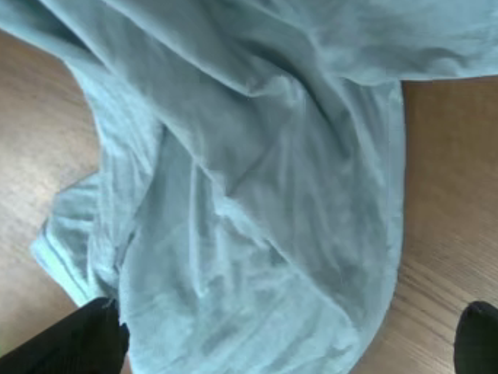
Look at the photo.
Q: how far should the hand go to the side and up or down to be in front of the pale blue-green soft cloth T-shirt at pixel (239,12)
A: left by 3.3 centimeters, then up by 2.7 centimeters
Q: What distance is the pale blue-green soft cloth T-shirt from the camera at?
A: ~30.3 centimeters
